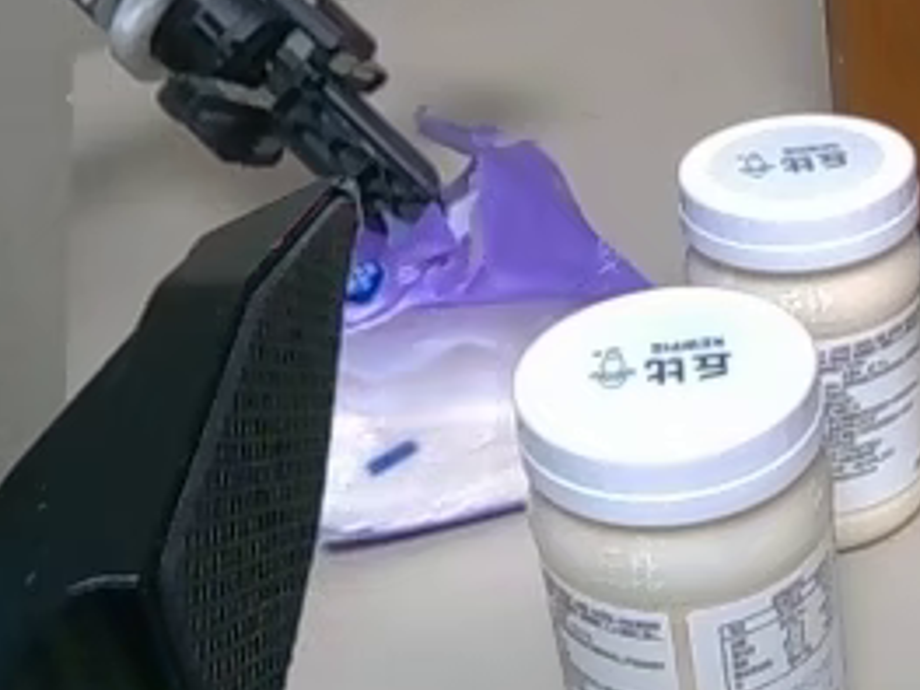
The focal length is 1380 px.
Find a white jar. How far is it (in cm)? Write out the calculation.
Position in the image: (669, 401)
Edges: (545, 571), (830, 544)
Size in pixels = sqrt((830 - 545)^2 + (571 - 544)^2) = 286 px
True size: about 5.4 cm
Depth = focal length * true size / size in pixels = 1380 * 5.4 / 286 = 26.1 cm
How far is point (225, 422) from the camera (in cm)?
7.7
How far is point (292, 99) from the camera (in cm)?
42.5
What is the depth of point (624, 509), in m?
0.242
